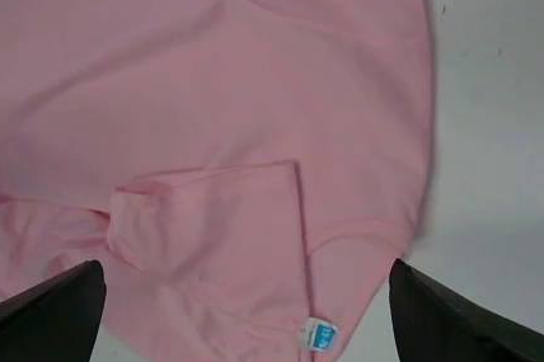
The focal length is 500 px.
Should the TCP slide left or right to align with the pink t-shirt at pixel 196,118?
A) right
B) left
B) left

Report fingertip-to-label at pixel 318,334 range.
A) 253 mm
B) 123 mm
A) 253 mm

How far forward must the end effector still travel before its fingertips draw even with the pink t-shirt at pixel 196,118?
A) 224 mm
B) 115 mm
C) 439 mm
A) 224 mm

